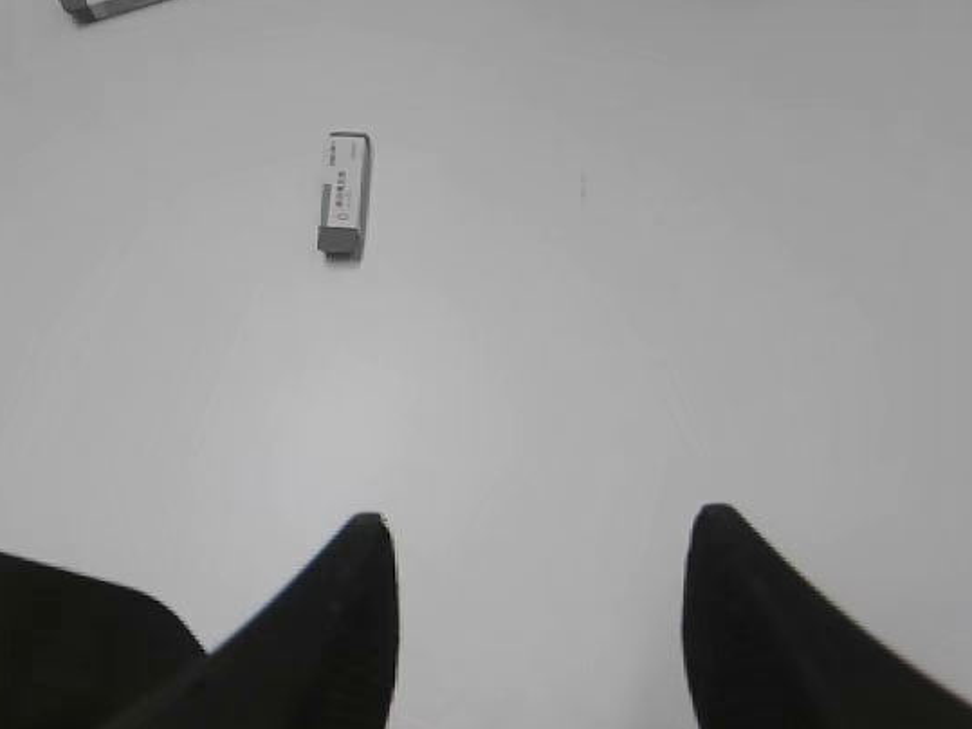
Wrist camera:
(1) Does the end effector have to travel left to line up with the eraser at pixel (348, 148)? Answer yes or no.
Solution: yes
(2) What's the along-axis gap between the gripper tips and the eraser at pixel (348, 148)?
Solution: 28.2 centimeters
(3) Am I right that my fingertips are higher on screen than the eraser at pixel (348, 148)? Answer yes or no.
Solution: no
